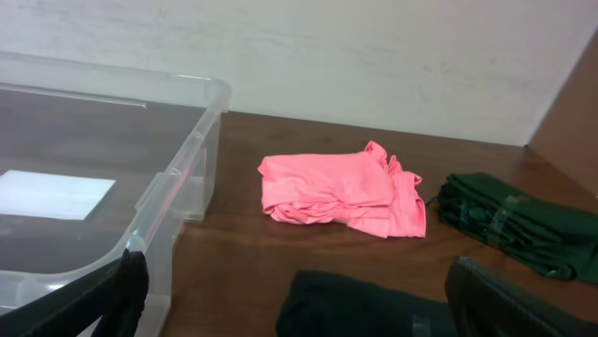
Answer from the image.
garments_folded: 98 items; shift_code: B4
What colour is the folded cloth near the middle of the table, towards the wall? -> The cloth is pink.
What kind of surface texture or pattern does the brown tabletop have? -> Dark wood grain
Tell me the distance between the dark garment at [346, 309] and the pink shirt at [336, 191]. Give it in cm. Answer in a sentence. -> Taking depth into account, the dark garment at [346, 309] and the pink shirt at [336, 191] are 14.2 centimeters apart.
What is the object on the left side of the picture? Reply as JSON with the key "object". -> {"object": "clear plastic bin"}
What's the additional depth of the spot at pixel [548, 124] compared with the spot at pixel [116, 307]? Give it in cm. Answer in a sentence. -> The offset in depth of the spot at pixel [548, 124] relative to the spot at pixel [116, 307] is 52.6 centimeters.
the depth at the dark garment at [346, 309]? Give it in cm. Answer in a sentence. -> From the lens, the dark garment at [346, 309] is about 24.4 centimeters away.
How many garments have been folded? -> 98 items
